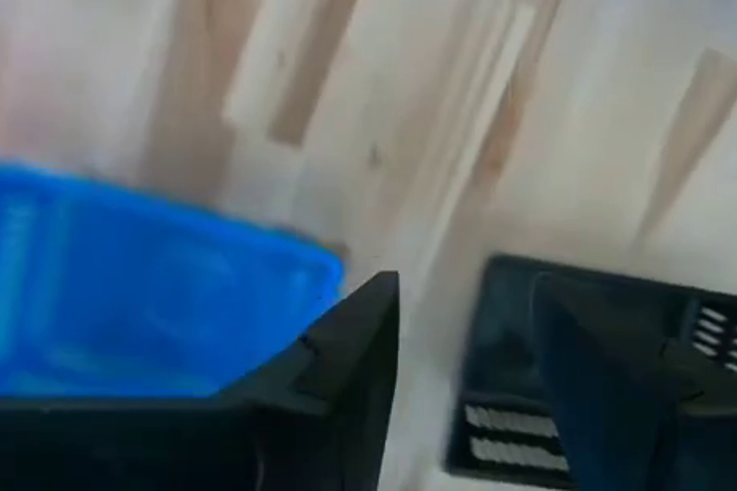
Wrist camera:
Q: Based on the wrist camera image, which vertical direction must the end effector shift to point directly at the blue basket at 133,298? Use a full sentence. In the gripper's camera frame, the direction toward the blue basket at 133,298 is down.
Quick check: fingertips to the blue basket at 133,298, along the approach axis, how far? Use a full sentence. Only counting the approach direction, the blue basket at 133,298 is forward of the fingertip plane by 15.9cm.
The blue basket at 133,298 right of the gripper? no
